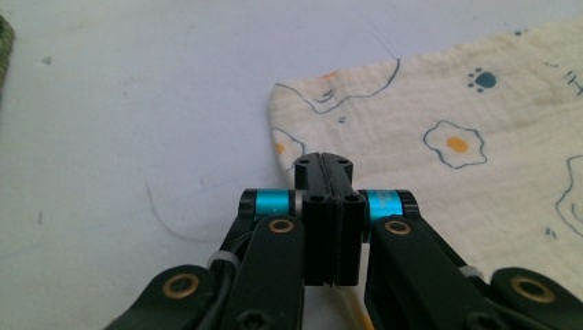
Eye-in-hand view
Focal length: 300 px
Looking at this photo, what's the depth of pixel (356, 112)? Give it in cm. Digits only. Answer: 15.3
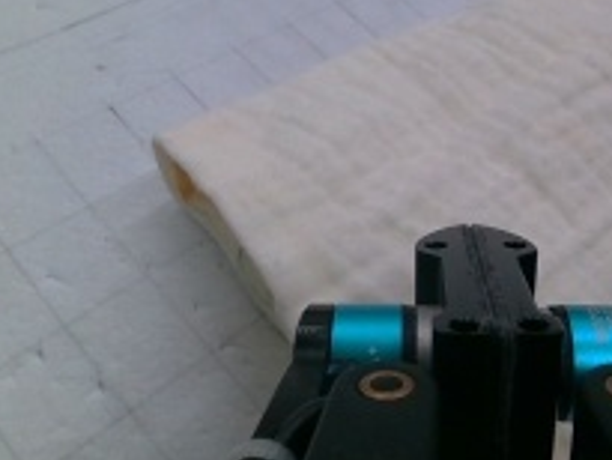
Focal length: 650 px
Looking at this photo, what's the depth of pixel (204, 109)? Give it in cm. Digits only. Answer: 18.0
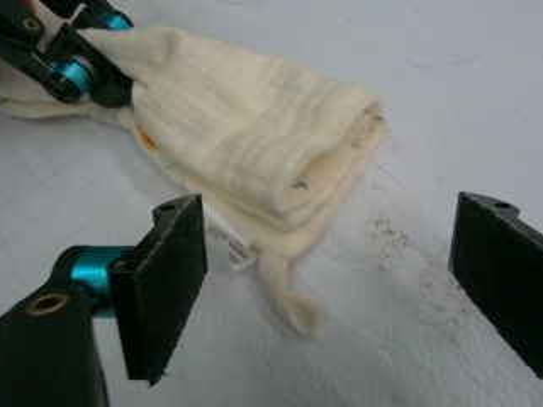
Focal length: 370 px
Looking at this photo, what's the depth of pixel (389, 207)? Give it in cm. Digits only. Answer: 14.6
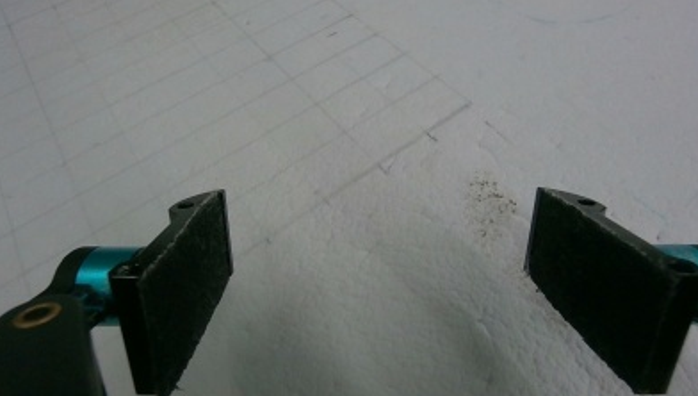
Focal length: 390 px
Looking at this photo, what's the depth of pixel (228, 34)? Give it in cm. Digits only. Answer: 18.5
